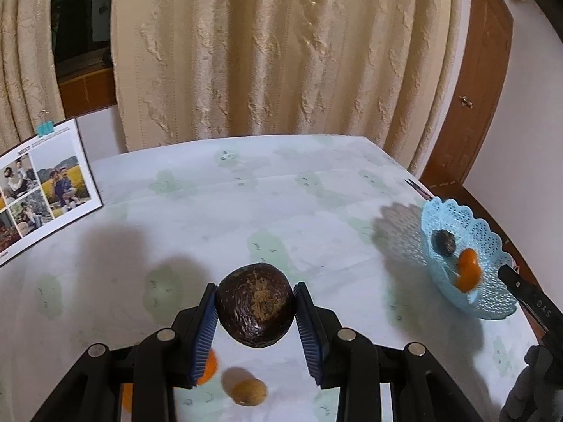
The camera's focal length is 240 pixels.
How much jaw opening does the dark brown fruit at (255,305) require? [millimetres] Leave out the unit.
37
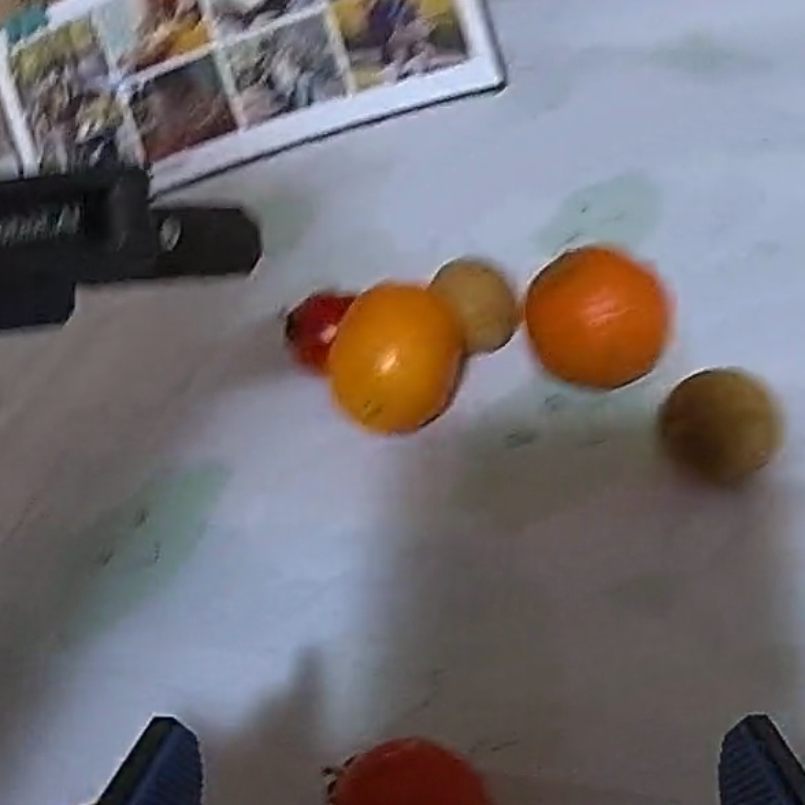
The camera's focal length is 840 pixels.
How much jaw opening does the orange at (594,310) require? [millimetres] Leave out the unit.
37
